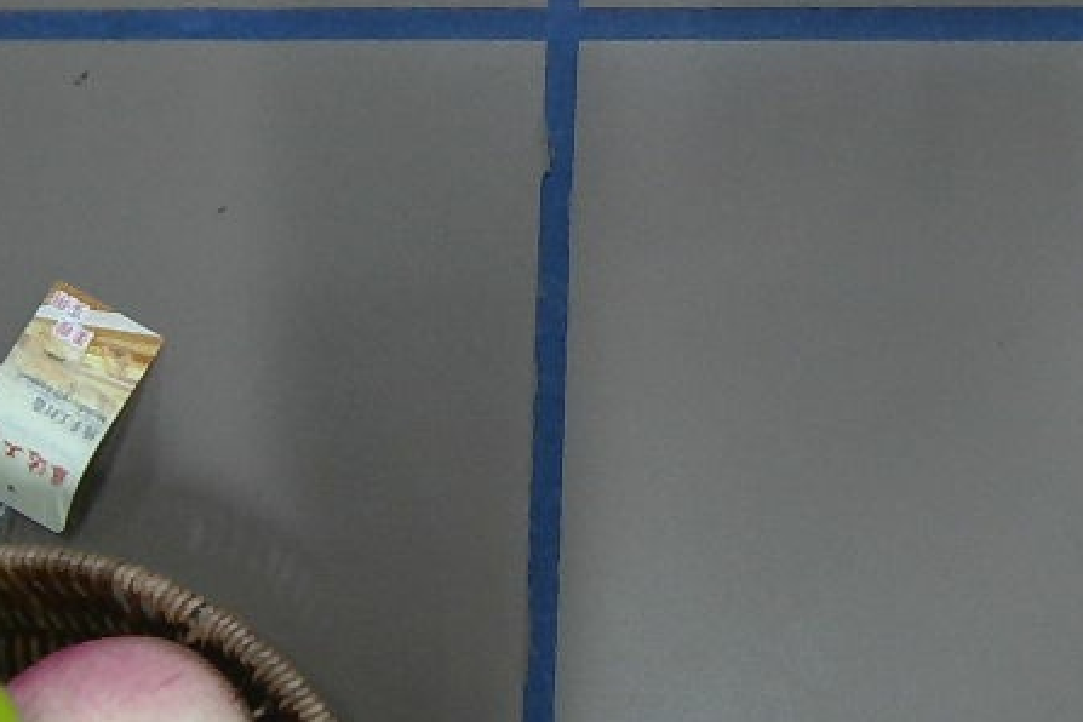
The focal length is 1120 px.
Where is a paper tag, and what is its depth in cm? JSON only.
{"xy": [42, 415], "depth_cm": 35.9}
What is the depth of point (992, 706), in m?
0.336
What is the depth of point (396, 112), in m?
0.357
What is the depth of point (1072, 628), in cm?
33.4
